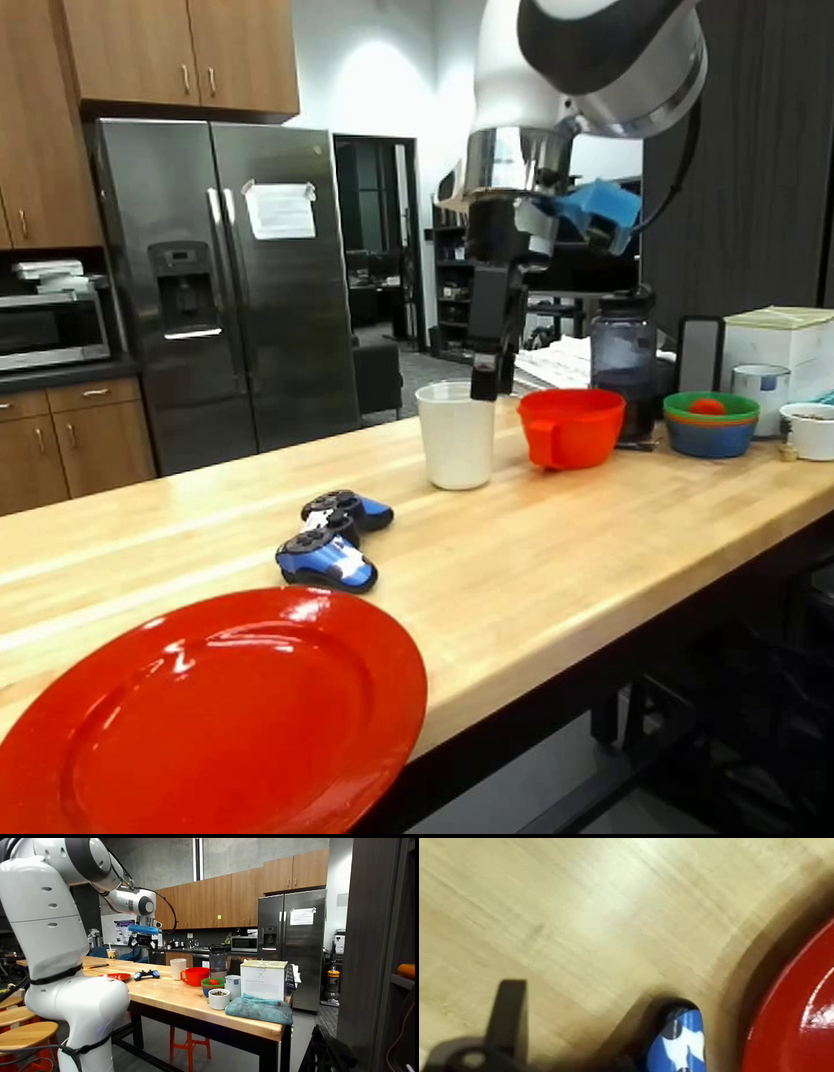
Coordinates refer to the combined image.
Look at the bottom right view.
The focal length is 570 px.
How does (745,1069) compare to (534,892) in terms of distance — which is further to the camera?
(745,1069)

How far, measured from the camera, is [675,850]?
31.4 cm

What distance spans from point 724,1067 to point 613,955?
0.409 feet

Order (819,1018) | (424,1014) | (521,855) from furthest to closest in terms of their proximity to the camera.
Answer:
1. (819,1018)
2. (424,1014)
3. (521,855)

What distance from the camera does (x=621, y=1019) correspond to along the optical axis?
356 mm

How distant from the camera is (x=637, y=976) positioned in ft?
1.133

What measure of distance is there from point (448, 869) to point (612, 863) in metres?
0.086

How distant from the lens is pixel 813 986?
373 millimetres

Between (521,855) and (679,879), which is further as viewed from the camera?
(679,879)

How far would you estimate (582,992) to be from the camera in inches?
13.38

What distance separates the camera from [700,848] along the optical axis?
12.50 inches

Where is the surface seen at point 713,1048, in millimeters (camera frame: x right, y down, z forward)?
(57, 61, 388)

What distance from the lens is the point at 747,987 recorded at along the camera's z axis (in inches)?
14.66

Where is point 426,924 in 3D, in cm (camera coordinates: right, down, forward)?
(-10.5, -1.6, 29.5)

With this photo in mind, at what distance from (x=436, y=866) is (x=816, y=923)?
0.229 metres

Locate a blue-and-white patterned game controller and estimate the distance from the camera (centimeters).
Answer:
[682,1054], 32.5 centimeters

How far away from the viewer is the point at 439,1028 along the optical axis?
1.066ft

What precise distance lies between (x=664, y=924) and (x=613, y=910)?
0.033m
